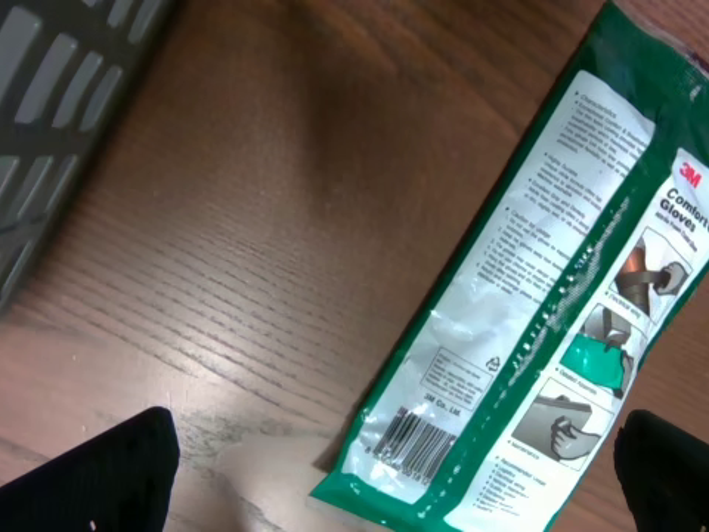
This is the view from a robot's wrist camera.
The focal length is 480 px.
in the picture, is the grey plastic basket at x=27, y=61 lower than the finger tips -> No.
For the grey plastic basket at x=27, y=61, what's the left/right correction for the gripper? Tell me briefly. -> Looks like 8.7 centimetres left.
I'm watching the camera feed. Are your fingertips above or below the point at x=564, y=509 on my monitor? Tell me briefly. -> The fingertips appear above the point at x=564, y=509 in the shot.
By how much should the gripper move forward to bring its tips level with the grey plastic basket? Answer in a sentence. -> That'd be 5.2 centimetres.
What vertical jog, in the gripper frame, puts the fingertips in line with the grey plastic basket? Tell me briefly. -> About 6.6 centimetres up.
